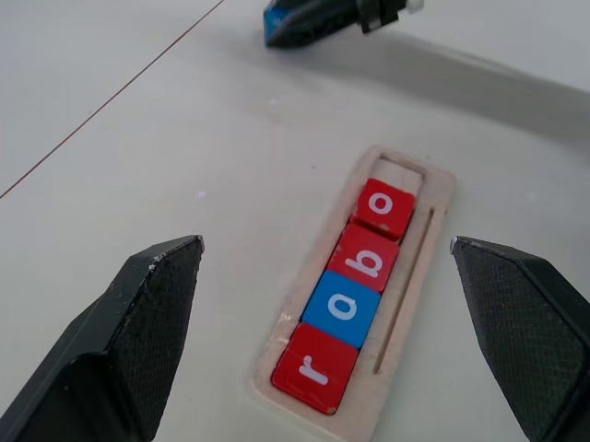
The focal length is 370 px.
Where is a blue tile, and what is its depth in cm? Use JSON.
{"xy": [341, 308], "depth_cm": 17.4}
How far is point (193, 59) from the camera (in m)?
0.261
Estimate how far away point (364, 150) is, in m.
0.238
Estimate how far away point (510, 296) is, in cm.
7.5
